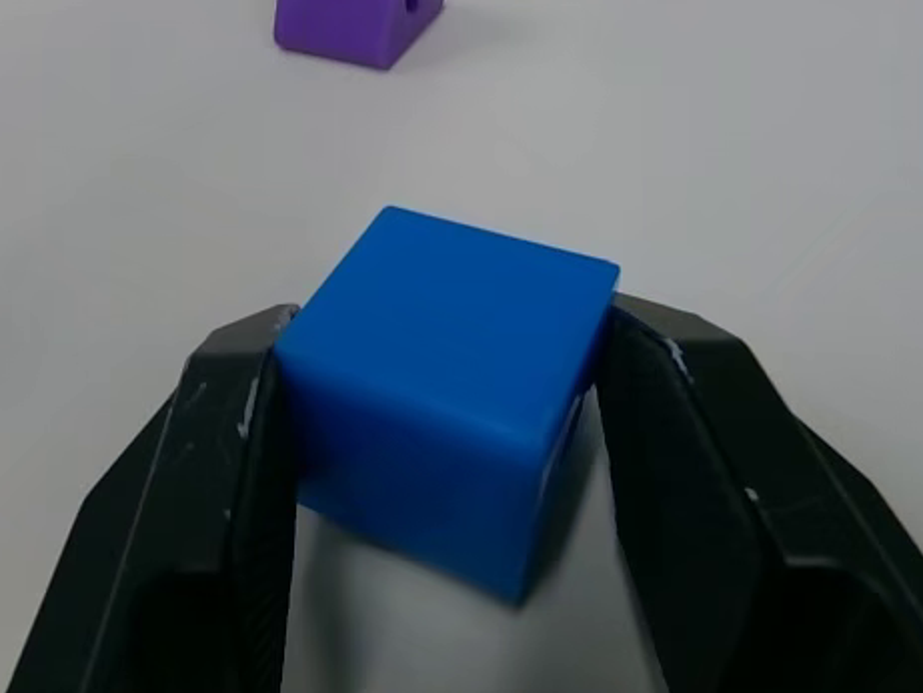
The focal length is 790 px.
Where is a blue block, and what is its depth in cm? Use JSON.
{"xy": [451, 383], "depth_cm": 7.6}
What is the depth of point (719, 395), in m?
0.069
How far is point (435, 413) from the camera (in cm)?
7.4
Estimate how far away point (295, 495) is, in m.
0.086
